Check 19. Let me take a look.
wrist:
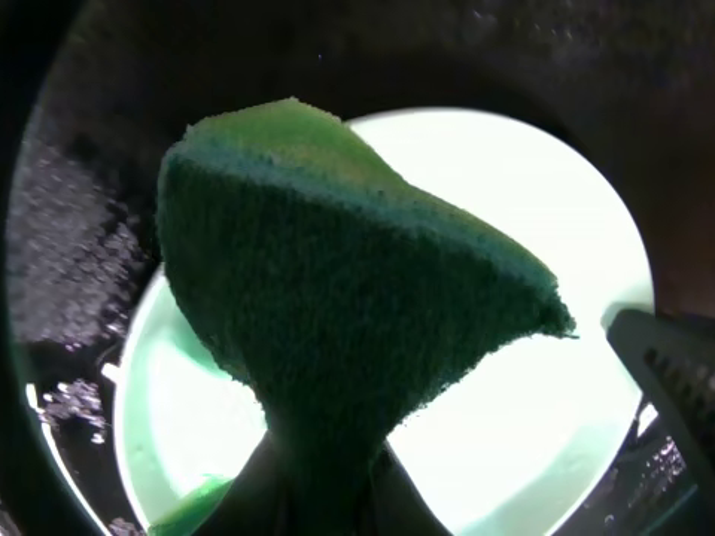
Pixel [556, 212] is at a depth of 6.7 inches.
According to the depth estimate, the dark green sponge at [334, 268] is 2.7 inches from the camera.
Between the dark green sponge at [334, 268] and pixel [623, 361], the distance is 6.1 inches.
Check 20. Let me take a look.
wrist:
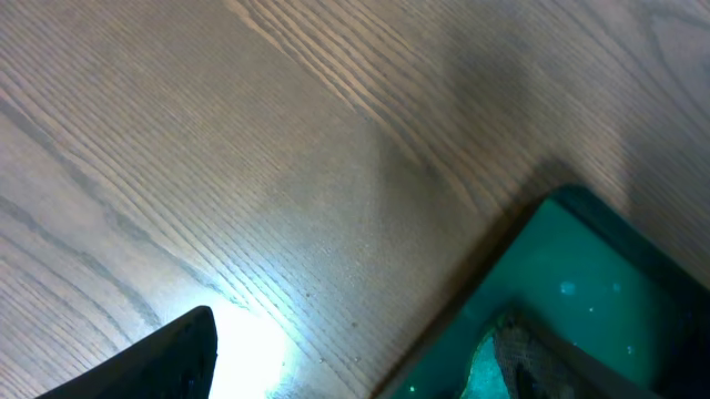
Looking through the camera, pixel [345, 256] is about 11.8 inches away.
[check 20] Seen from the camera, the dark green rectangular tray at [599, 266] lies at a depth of 12.0 inches.
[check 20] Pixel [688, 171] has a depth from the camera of 12.6 inches.
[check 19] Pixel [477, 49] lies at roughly 6.1 inches from the camera.
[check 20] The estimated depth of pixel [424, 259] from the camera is 11.9 inches.
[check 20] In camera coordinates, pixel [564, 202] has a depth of 12.1 inches.
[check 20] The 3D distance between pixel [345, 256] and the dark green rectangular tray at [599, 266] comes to 8.5 inches.
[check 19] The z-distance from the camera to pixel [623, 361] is 7.2 inches.
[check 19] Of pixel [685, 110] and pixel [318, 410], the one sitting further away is pixel [685, 110].
